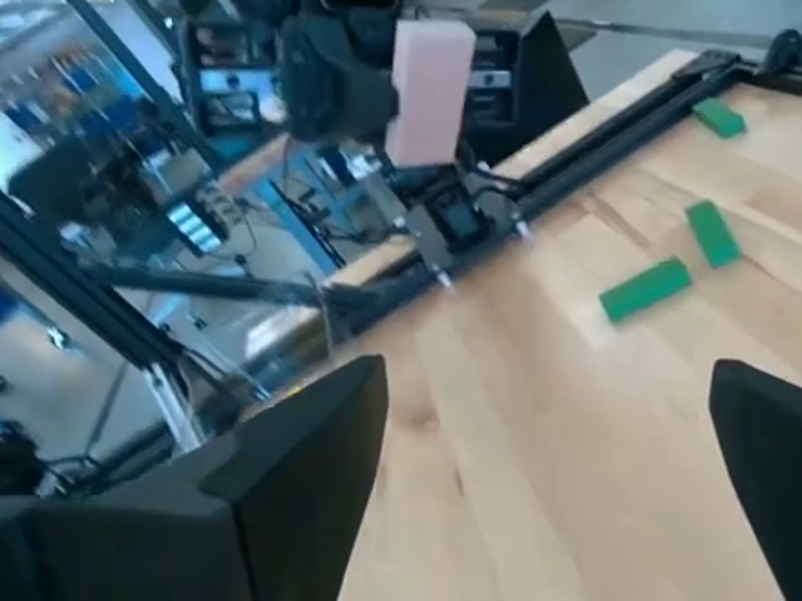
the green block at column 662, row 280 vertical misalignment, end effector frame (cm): down: 11
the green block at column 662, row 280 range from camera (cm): 49
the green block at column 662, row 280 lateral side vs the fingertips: right
